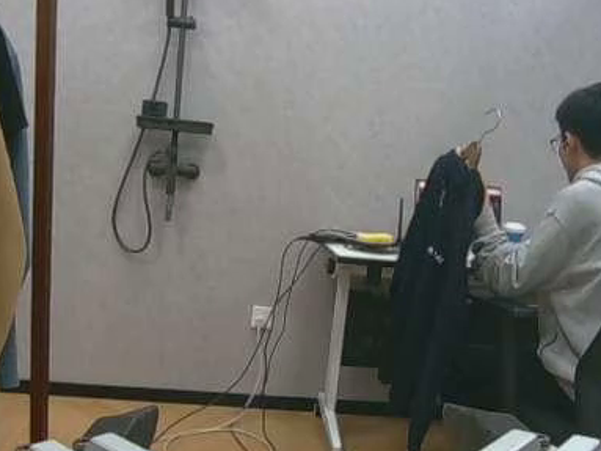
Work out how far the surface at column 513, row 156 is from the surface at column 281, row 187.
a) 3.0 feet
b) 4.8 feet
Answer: a)
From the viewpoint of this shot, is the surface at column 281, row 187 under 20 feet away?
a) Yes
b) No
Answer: a)
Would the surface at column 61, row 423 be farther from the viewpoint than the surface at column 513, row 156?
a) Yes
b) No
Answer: b)
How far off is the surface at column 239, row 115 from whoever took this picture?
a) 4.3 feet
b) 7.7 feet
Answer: b)
